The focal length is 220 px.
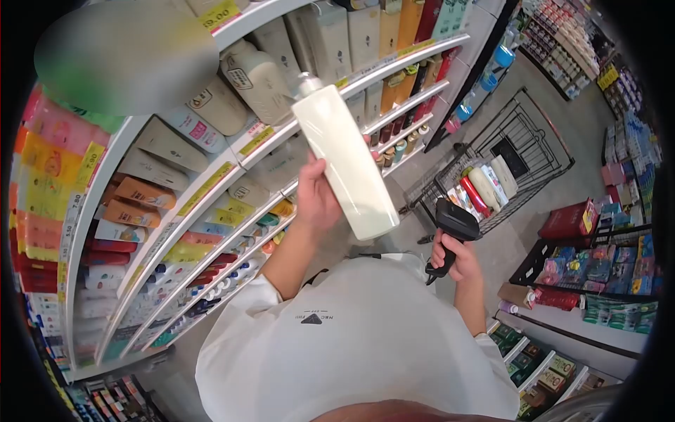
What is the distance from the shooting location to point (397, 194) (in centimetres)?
152.7

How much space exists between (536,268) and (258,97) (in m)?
2.056

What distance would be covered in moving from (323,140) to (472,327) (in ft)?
1.517

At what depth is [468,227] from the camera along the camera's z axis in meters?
0.324

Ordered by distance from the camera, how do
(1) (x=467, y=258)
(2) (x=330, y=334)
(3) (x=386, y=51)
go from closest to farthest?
(2) (x=330, y=334) → (1) (x=467, y=258) → (3) (x=386, y=51)

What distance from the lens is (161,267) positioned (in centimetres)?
56.7

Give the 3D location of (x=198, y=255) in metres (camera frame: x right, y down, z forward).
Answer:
(-0.558, 0.152, 0.715)

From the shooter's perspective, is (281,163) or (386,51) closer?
(386,51)

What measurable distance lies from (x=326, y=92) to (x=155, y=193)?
496 mm

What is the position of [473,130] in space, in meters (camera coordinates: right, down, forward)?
(1.179, -0.761, 1.522)

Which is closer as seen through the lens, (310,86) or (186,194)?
(310,86)

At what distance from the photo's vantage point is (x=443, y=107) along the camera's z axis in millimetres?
953

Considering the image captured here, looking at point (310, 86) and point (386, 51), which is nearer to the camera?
point (310, 86)

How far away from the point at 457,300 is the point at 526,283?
142.8cm

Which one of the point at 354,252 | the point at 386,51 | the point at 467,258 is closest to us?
the point at 467,258

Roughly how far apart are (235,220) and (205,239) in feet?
0.438

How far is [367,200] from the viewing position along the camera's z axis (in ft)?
0.945

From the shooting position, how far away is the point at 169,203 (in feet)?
1.493

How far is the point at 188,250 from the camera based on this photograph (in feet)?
2.040

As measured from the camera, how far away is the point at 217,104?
0.354 metres

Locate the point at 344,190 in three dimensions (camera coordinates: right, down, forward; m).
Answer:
(0.007, -0.035, 0.289)

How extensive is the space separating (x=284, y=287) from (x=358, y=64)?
0.509 m

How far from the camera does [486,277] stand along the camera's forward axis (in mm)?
1457
